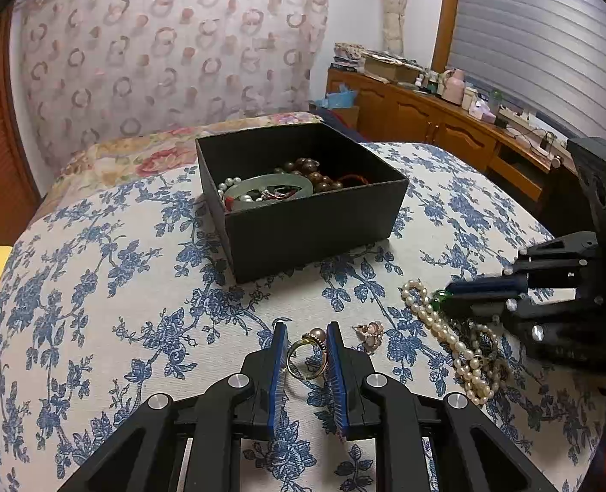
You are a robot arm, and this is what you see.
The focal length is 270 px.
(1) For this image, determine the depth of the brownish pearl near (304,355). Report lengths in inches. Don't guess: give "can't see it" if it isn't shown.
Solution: Roughly 5.3 inches.
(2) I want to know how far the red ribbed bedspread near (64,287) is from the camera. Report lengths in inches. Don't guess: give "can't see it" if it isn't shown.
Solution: can't see it
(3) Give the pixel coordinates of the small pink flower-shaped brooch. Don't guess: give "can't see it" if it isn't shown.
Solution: (370,332)
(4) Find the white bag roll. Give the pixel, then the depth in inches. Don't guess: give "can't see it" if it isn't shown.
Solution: can't see it
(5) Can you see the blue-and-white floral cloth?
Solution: Yes.
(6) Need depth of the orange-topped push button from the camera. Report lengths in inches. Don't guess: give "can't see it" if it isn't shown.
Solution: can't see it
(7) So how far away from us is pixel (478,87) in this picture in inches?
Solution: Roughly 49.8 inches.
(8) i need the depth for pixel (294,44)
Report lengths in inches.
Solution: Roughly 63.4 inches.
